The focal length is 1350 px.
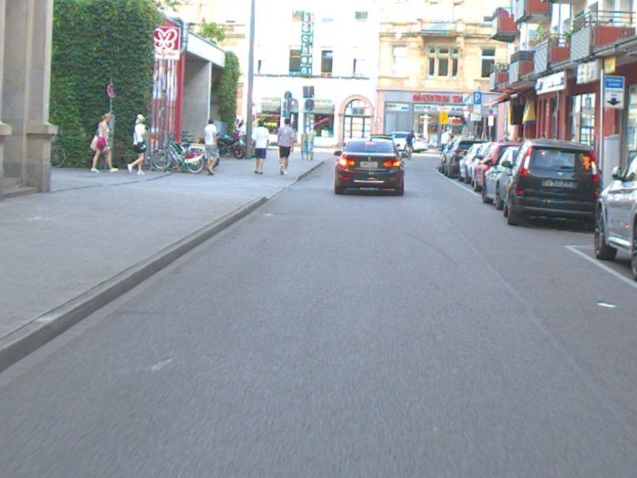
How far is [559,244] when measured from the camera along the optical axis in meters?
20.8

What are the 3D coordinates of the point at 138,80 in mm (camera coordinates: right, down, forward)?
(-5749, -4855, 43443)

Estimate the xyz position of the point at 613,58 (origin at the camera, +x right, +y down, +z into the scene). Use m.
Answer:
(8.69, -5.05, 39.06)

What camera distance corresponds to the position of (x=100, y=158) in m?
43.8

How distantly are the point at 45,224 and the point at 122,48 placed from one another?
981 inches

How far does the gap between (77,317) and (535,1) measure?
51351 mm

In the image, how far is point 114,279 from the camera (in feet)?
44.0

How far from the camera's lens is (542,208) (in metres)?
24.4

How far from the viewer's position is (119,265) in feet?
47.8

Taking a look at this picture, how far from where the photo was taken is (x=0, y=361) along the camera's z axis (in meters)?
8.82

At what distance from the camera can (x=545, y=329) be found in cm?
1103

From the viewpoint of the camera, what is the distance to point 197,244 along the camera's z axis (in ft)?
60.8

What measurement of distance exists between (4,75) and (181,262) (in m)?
7.77

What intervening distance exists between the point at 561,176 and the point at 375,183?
9919 mm

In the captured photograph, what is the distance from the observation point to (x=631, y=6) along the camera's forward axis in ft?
142

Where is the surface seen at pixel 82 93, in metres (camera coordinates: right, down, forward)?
(-7.57, -4.46, 43.59)
